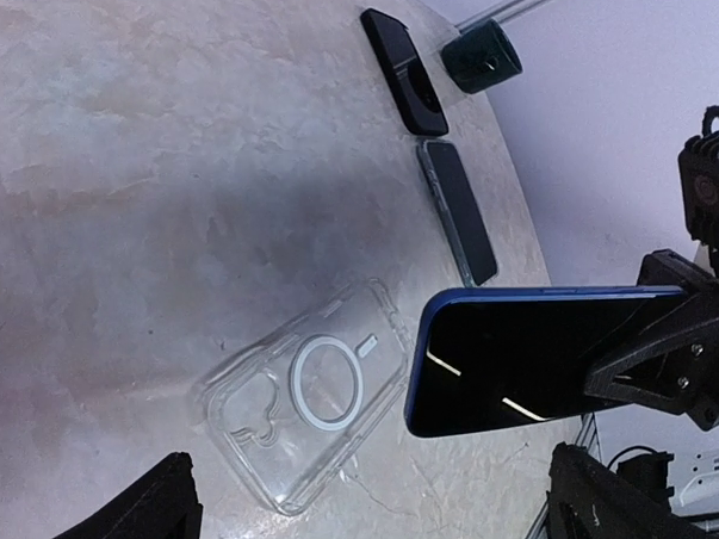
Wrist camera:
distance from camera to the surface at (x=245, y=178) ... 9 inches.
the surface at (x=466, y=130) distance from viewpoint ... 20 inches.
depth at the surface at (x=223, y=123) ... 9 inches.
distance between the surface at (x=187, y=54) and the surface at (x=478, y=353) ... 9 inches.
